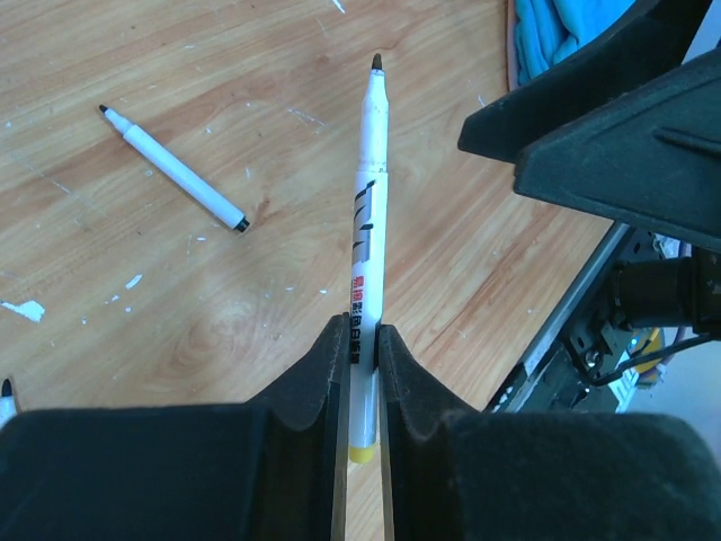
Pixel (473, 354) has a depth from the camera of 321 millimeters.
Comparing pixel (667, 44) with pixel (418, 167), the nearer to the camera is pixel (667, 44).
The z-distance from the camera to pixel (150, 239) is 213 millimeters.
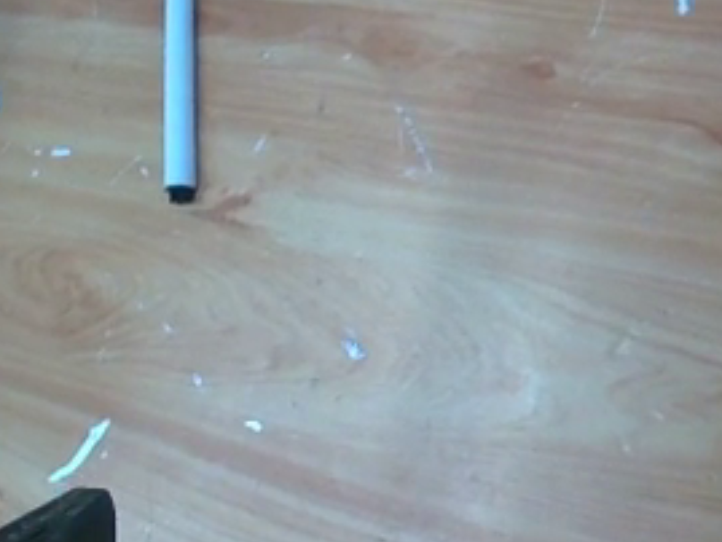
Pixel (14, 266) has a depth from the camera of 388 millimeters.
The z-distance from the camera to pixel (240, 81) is 352 millimeters.
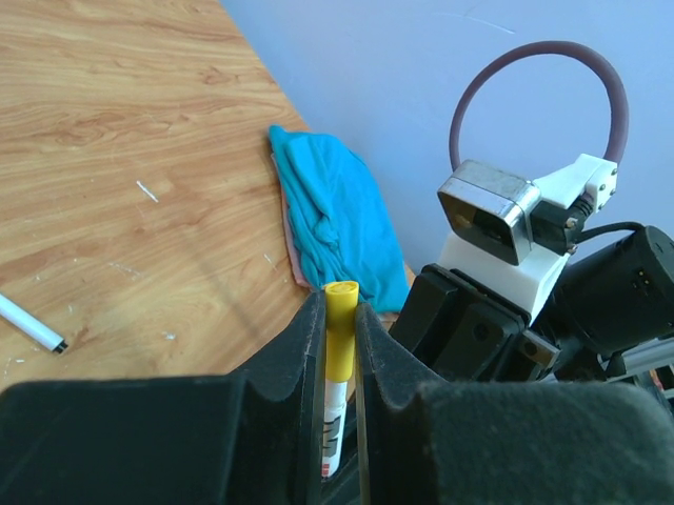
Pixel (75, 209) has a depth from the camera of 325 millimeters.
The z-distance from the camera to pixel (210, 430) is 36 millimeters.
